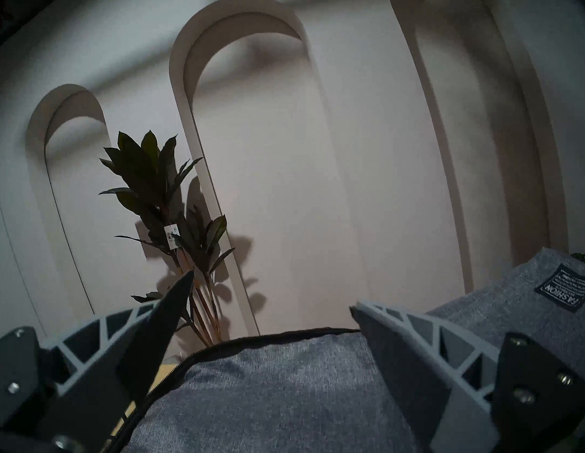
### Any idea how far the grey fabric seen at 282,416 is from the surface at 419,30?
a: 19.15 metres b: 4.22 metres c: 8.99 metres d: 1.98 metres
d

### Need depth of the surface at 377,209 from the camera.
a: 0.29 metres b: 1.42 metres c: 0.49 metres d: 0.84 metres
b

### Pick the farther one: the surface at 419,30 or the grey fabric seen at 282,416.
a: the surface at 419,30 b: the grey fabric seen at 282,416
a

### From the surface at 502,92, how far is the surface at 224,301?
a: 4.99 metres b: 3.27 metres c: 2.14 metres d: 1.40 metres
c

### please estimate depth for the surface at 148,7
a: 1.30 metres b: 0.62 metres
a

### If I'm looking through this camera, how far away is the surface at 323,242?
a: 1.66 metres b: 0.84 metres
a

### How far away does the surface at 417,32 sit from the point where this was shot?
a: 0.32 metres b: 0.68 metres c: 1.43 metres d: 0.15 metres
c

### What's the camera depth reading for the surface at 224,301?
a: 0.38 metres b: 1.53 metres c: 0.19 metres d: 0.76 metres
b

